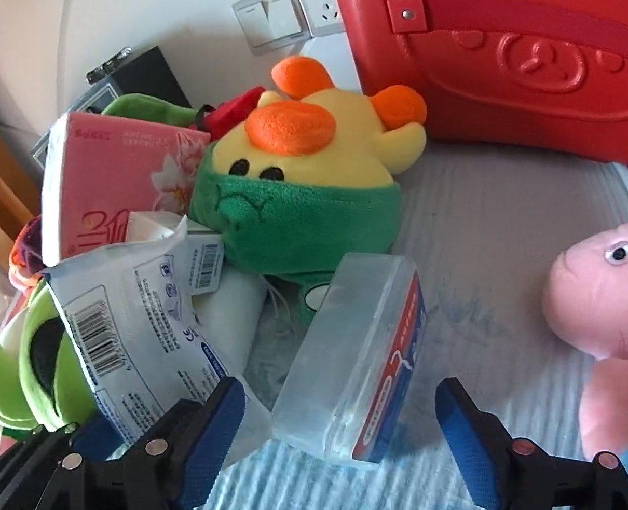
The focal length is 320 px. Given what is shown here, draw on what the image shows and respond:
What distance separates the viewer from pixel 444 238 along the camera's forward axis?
0.19 metres

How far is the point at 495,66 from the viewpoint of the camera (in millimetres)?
166

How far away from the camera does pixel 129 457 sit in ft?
0.20

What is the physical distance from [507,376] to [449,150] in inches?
7.67

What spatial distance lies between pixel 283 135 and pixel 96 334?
0.387 feet

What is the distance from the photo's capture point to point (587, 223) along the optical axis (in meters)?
0.16

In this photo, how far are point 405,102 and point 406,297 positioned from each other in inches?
5.69

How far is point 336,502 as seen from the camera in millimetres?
115

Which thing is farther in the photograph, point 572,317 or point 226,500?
point 226,500

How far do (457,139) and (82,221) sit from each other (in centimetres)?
26.9

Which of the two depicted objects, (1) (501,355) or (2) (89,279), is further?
(1) (501,355)

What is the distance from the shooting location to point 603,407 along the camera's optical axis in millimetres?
67

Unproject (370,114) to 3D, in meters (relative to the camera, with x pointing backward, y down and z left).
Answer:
(-0.196, -0.094, -0.036)

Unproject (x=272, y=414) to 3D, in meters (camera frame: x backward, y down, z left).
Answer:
(-0.099, 0.054, 0.015)

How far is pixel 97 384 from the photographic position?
9.4cm

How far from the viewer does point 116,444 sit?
0.10 m

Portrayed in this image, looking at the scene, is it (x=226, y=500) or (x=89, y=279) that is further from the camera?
(x=226, y=500)

